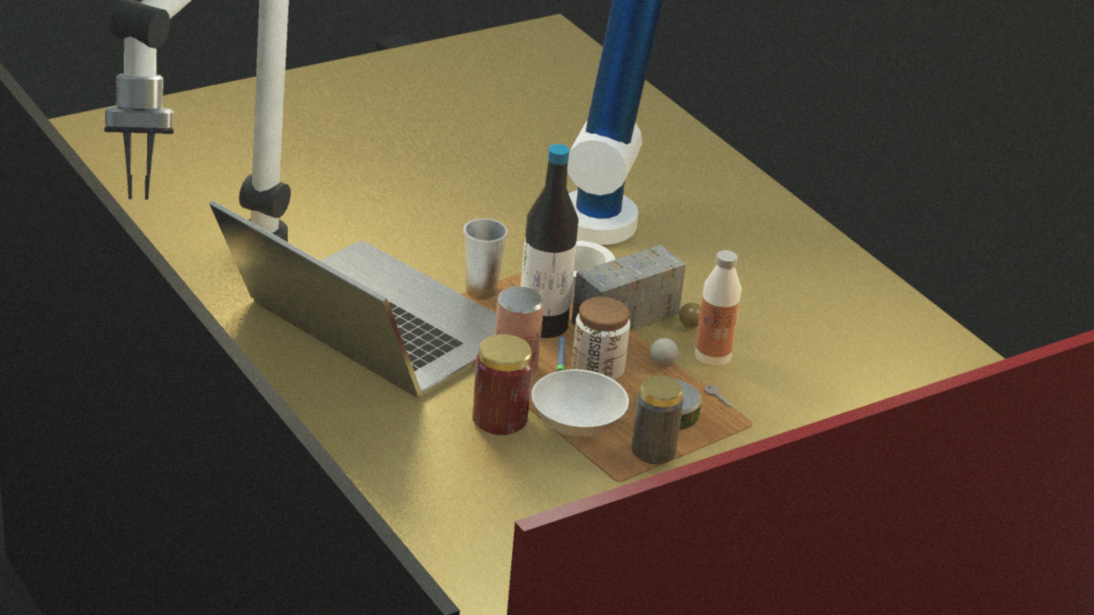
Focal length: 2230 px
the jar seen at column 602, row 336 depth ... 3.17 m
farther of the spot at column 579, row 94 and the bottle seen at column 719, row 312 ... The spot at column 579, row 94
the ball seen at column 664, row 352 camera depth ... 3.24 m
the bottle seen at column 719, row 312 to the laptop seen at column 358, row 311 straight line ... 0.53 m
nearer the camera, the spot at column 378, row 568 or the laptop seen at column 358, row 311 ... The spot at column 378, row 568
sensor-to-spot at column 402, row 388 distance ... 3.17 m
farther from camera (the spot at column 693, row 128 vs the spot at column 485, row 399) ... The spot at column 693, row 128
